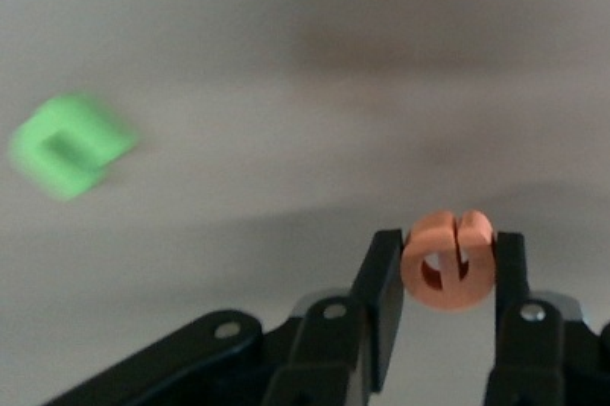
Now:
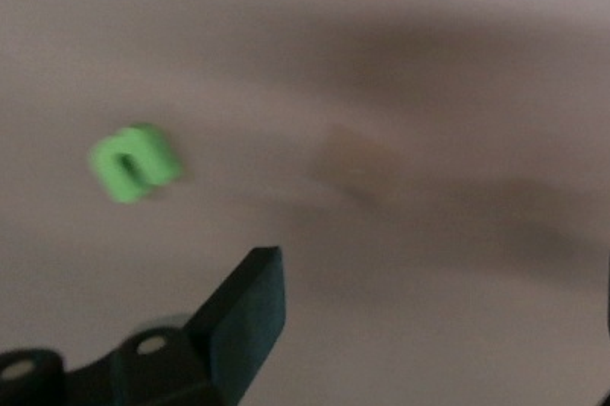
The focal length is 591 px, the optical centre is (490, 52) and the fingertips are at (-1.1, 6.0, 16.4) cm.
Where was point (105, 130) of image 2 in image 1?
[25, 111]
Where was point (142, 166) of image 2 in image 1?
[82, 142]
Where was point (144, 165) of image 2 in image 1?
[85, 139]
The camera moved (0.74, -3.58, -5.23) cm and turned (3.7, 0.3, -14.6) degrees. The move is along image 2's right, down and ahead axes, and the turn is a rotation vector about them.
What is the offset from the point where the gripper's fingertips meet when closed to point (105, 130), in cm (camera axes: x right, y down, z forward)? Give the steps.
Match in image 1: (25, 111)
Lens distortion: small
Without the rotation = (25, 111) rotated by (-3.7, -0.3, 14.6) degrees = (14, 29)
Shift in y = 29 - 130 = -101 px
Pixels from centre = 29 - 52 = -23 px
Depth = (focal length · move down - pixels from centre · move ahead) / shift = (591 · (-3.58) - (-23) · (-5.23)) / (-101) = (-2115.78 - 120.29) / (-101) = -2236.07 / (-101) = 22.1 cm
Right of the camera = (x - centre x) · depth / focal length = (105 - 490) · 22.1 / 591 = -14.4 cm
Down from the camera = (y - centre y) · depth / focal length = (130 - 52) · 22.1 / 591 = 2.9 cm
From the fingertips = (right, down, depth) - fingertips = (-14.4, 2.9, 22.1) - (-1.1, 6.0, 16.4) = (-13.3, -3.1, 5.7) cm
Between the fingers? no
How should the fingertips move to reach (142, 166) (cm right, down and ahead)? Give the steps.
Match in image 1: (82, 142)
Lens distortion: small
Without the rotation = (82, 142) rotated by (-3.7, -0.3, 14.6) degrees = (60, 74)
Shift in y = 74 - 166 = -92 px
Pixels from centre = 74 - 52 = 22 px
Depth = (focal length · move down - pixels from centre · move ahead) / shift = (591 · (-3.58) - 22 · (-5.23)) / (-92) = (-2115.78 - (-115.06)) / (-92) = -2000.72 / (-92) = 21.7 cm
Right of the camera = (x - centre x) · depth / focal length = (142 - 490) · 21.7 / 591 = -12.8 cm
Down from the camera = (y - centre y) · depth / focal length = (166 - 52) · 21.7 / 591 = 4.2 cm
From the fingertips = (right, down, depth) - fingertips = (-12.8, 4.2, 21.7) - (-1.1, 6.0, 16.4) = (-11.7, -1.8, 5.3) cm
Between the fingers? no
